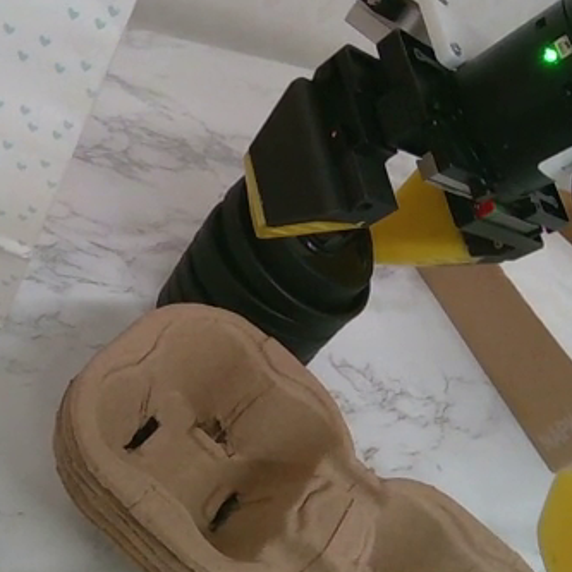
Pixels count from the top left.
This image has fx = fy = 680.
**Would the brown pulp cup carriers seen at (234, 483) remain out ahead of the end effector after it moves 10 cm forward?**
yes

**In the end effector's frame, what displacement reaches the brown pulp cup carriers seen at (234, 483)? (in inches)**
right by 0.5 in, then down by 5.6 in, then forward by 5.6 in

